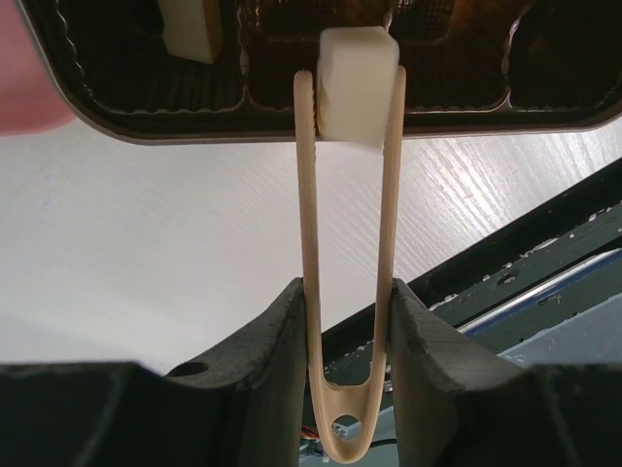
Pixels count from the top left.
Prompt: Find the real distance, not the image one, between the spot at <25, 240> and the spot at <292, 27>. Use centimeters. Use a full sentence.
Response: The straight-line distance between the spot at <25, 240> and the spot at <292, 27> is 16.7 cm.

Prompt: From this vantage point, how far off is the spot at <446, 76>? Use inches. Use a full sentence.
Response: In camera coordinates, the spot at <446, 76> has a depth of 5.6 in.

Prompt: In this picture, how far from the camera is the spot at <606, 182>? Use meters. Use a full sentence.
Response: The camera is separated from the spot at <606, 182> by 0.245 m.

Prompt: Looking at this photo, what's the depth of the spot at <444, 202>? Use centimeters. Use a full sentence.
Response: In camera coordinates, the spot at <444, 202> has a depth of 23.7 cm.

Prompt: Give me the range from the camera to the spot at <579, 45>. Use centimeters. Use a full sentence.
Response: The spot at <579, 45> is at a depth of 13.9 cm.

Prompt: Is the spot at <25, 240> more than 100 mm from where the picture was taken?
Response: yep

